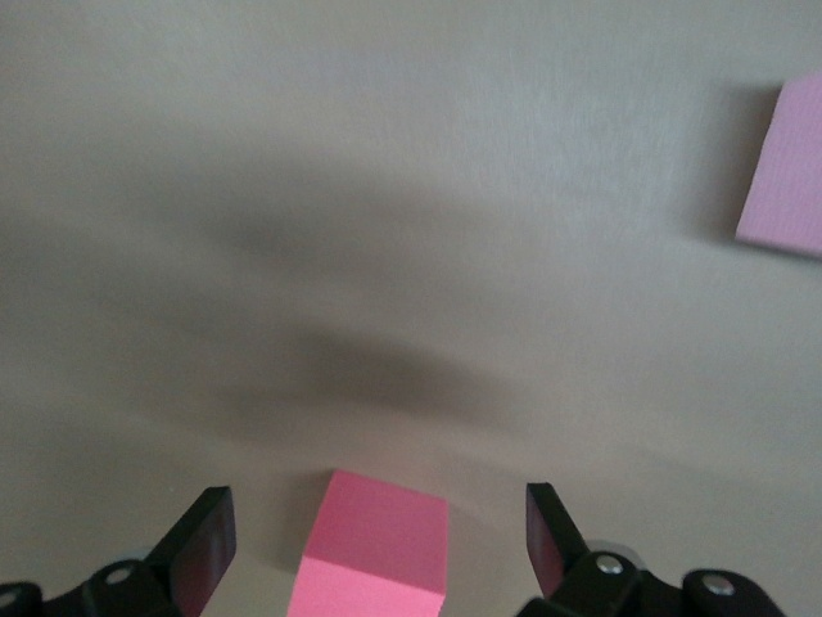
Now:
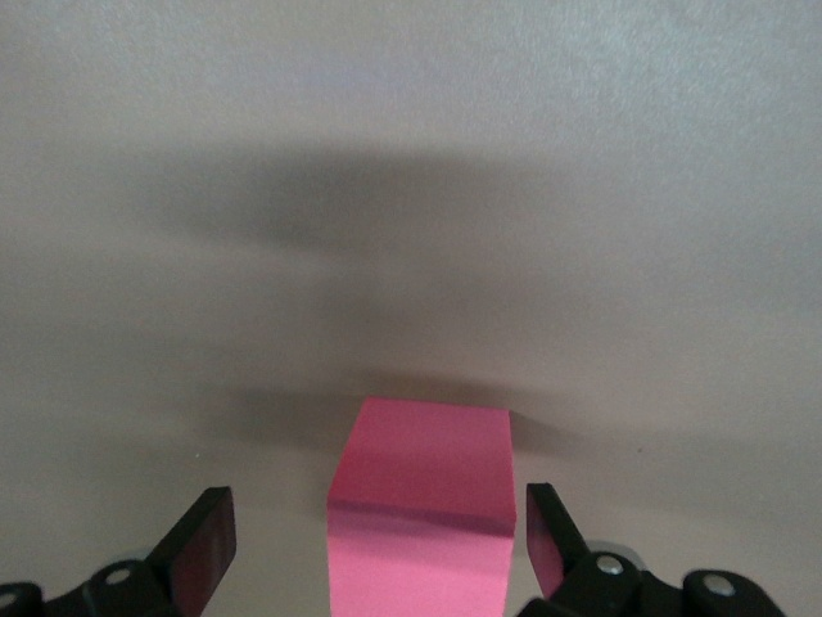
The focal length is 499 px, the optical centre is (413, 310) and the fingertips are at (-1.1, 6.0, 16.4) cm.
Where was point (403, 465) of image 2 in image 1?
[364, 536]
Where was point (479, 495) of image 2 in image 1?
[422, 568]
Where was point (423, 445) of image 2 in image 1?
[379, 521]
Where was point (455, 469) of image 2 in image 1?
[403, 547]
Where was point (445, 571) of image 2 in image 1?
out of view
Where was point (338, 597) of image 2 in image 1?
out of view
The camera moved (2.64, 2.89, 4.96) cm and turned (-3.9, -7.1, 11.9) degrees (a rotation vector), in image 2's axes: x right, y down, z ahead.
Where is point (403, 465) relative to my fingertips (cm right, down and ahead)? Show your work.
Match in image 1: (364, 536)
Lens distortion: small
With the camera's turn undone = (364, 536) rotated by (3.9, 7.1, -11.9) degrees = (469, 495)
Parallax in x = 469 − 403 = 66 px
Pixels from centre = 469 − 413 = 56 px
Depth = (focal length × move right − pixels from centre × move ahead) / parallax = (499 × 2.64 − 56 × 4.96) / 66 = (1317.36 − 277.76) / 66 = 1039.6 / 66 = 15.8 cm
Right of the camera = (x − centre x) × depth / focal length = (403 − 413) × 15.8 / 499 = -0.3 cm
Down from the camera = (y − centre y) × depth / focal length = (465 − 310) × 15.8 / 499 = 4.9 cm
From the fingertips = (right, down, depth) − fingertips = (-0.3, 4.9, 15.8) − (-1.1, 6.0, 16.4) = (0.8, -1.1, -0.6) cm
Between the fingers? maybe
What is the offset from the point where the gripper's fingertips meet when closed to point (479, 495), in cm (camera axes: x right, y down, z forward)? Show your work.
Match in image 1: (422, 568)
Lens distortion: small
With the camera's turn undone = (422, 568) rotated by (3.9, 7.1, -11.9) degrees = (532, 517)
Parallax in x = 532 − 479 = 53 px
Pixels from centre = 532 − 413 = 119 px
Depth = (focal length × move right − pixels from centre × move ahead) / parallax = (499 × 2.64 − 119 × 4.96) / 53 = (1317.36 − 590.24) / 53 = 727.12 / 53 = 13.7 cm
Right of the camera = (x − centre x) × depth / focal length = (479 − 413) × 13.7 / 499 = 1.8 cm
Down from the camera = (y − centre y) × depth / focal length = (495 − 310) × 13.7 / 499 = 5.1 cm
From the fingertips = (right, down, depth) − fingertips = (1.8, 5.1, 13.7) − (-1.1, 6.0, 16.4) = (2.9, -0.9, -2.7) cm
Between the fingers? maybe
